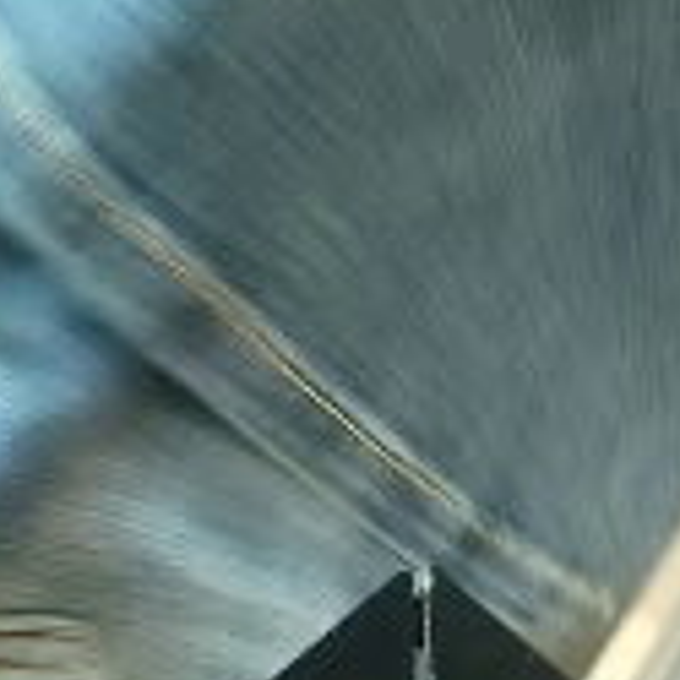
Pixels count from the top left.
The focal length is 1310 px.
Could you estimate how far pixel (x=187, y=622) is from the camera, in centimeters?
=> 28.9 centimeters.
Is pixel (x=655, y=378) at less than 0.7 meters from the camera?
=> Yes.
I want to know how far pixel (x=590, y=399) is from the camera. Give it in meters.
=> 0.332 meters.
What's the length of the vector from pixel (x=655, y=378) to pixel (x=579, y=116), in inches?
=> 2.8 inches.
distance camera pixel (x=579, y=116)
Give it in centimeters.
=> 32.6 centimeters.
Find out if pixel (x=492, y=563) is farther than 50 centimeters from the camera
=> No.
